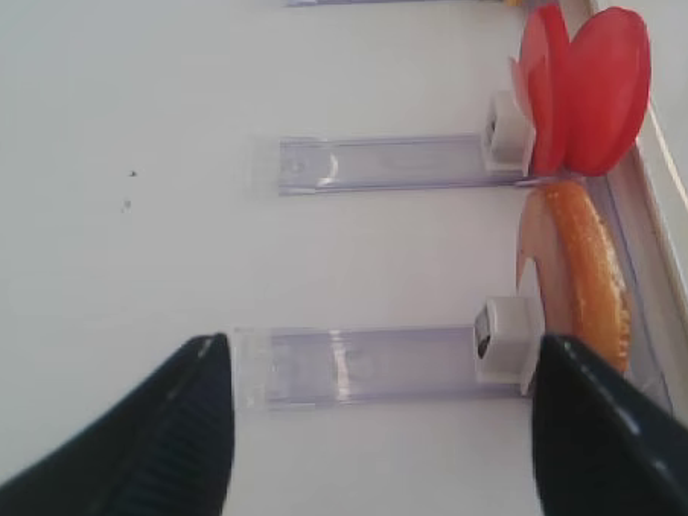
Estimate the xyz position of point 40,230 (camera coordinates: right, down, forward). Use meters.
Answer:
(-0.151, -0.014, 0.382)

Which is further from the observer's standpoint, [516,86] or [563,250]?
[516,86]

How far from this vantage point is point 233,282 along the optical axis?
36.1 centimetres

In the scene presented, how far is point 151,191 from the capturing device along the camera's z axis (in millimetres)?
392

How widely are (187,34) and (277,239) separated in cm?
16.6

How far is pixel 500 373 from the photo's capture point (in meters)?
0.314

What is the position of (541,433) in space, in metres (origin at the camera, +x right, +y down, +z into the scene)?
(0.030, 0.027, 0.116)

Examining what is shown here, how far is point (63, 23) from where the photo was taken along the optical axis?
1.522ft

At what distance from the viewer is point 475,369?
327mm

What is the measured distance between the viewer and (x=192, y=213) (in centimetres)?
38.4

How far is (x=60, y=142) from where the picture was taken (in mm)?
412

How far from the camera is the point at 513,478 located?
0.308 meters

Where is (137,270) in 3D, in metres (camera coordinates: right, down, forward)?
(-0.099, 0.005, 0.367)

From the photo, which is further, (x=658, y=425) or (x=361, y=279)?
(x=361, y=279)

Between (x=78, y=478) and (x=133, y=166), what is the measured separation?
0.340m

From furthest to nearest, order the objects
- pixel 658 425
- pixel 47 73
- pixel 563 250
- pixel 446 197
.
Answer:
1. pixel 47 73
2. pixel 446 197
3. pixel 563 250
4. pixel 658 425

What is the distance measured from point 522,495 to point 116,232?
0.742 ft

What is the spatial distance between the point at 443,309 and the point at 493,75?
15.8cm

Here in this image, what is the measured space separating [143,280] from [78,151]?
0.095 metres

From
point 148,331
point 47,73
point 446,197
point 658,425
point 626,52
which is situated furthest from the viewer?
point 47,73

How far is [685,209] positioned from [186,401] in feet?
1.108

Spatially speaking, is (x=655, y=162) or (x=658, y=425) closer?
(x=658, y=425)

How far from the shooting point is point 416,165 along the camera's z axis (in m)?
0.393
